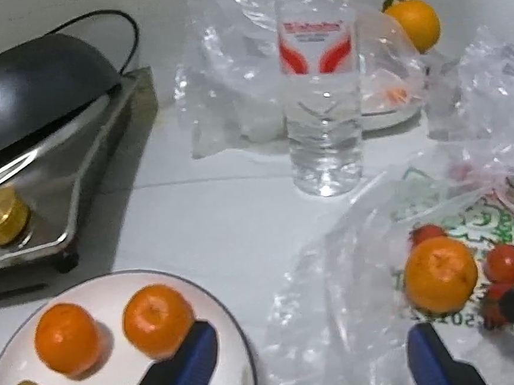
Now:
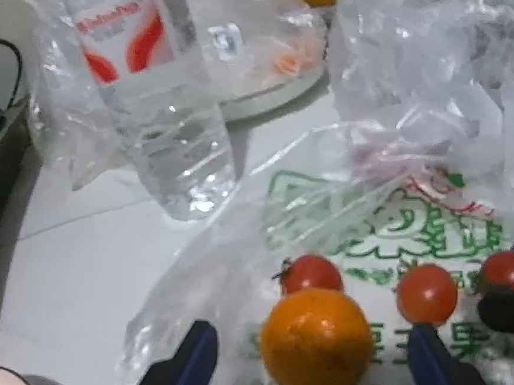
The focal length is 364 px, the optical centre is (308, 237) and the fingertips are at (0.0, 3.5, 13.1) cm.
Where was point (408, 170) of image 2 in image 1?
[494, 183]
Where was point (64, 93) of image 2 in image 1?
[219, 73]
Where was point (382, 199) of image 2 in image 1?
[473, 201]
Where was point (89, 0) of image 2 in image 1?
[301, 10]
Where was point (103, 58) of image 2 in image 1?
[300, 55]
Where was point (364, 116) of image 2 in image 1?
[467, 143]
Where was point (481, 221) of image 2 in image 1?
out of view
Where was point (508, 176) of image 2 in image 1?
out of view
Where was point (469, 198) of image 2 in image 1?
out of view
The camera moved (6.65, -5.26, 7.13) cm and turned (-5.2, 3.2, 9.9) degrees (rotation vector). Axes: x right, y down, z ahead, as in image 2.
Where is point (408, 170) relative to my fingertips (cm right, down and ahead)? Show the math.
Match in image 1: (494, 183)
Lens distortion: too large to triangulate
Depth ≈ 18.0 cm
Right of the camera ≈ 5.1 cm
Down from the camera ≈ -3.4 cm
From the fingertips = (right, down, depth) − fingertips = (5.1, -3.4, 18.0) − (0.0, 3.5, 13.1) = (5.1, -6.9, 4.9) cm
Would closing now pinch that exact spot? no
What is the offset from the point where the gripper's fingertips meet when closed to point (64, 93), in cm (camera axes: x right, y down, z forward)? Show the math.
Match in image 1: (219, 73)
Lens distortion: too large to triangulate
Depth ≈ 22.9 cm
Right of the camera ≈ -19.8 cm
Down from the camera ≈ -11.7 cm
From the fingertips = (right, down, depth) − fingertips = (-19.8, -11.7, 22.9) − (0.0, 3.5, 13.1) = (-19.8, -15.2, 9.8) cm
Would closing now pinch that exact spot? no
